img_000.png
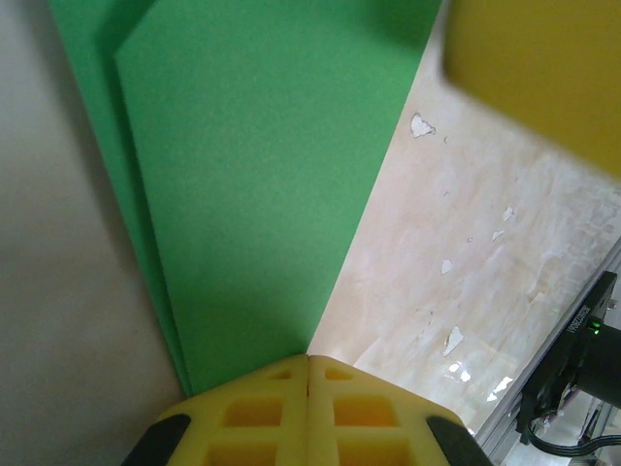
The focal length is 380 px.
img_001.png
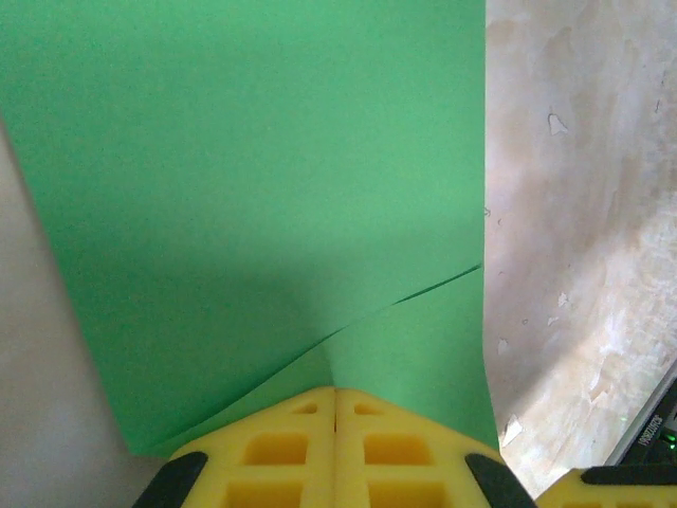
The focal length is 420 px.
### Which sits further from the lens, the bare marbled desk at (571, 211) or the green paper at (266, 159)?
The bare marbled desk is further.

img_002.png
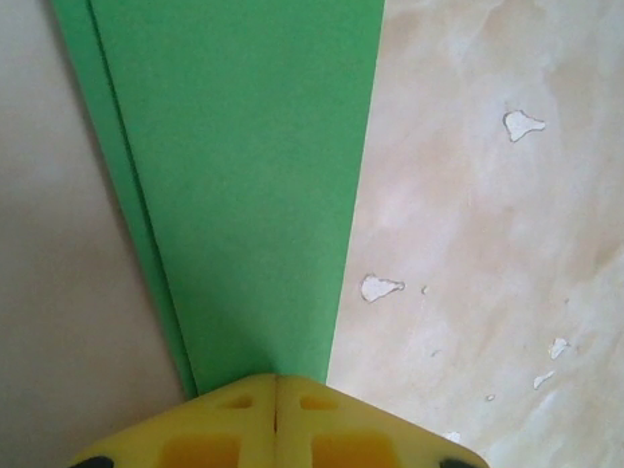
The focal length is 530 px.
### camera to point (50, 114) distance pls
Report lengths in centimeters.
It's 6.3 centimetres away.

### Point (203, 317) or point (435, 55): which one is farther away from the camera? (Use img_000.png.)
The farther one is point (435, 55).

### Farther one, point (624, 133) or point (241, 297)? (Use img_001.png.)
Probably point (624, 133).

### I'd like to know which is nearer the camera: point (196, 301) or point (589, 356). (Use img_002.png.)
It looks like point (196, 301) is nearer.

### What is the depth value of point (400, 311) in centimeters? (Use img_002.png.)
It's about 11.3 centimetres away.

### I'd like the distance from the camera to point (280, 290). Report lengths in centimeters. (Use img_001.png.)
Looks like 8.1 centimetres.

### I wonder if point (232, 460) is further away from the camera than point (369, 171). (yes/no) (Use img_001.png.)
no

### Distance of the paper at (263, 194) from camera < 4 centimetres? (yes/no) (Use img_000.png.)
no

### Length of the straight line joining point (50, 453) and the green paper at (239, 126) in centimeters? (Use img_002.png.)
approx 5.4 centimetres

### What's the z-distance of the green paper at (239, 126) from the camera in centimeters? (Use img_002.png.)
7.4 centimetres.

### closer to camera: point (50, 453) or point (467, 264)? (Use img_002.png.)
Point (50, 453) sits closer.

